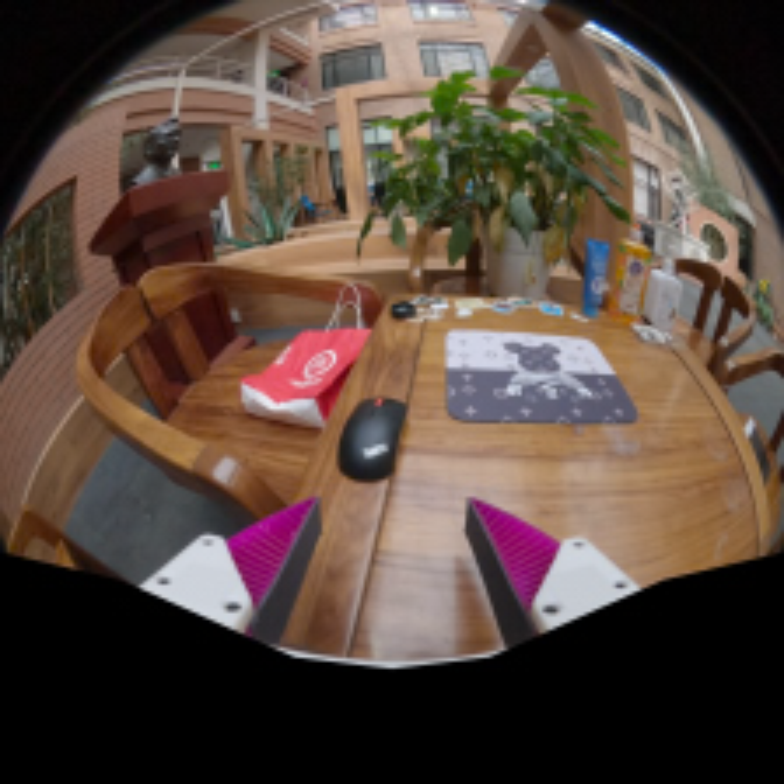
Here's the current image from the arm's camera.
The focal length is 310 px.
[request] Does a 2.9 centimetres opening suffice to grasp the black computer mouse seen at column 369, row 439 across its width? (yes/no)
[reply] No
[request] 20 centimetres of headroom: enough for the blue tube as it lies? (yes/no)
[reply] Yes
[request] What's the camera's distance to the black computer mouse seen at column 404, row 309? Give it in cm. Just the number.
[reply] 52.0
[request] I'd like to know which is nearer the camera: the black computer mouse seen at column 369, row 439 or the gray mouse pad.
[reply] black computer mouse
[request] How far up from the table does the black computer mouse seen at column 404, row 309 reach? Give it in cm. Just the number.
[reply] 2.0
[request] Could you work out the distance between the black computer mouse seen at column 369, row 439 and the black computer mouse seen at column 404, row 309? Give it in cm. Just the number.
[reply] 31.0
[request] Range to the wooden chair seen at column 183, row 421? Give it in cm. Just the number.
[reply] 63.4
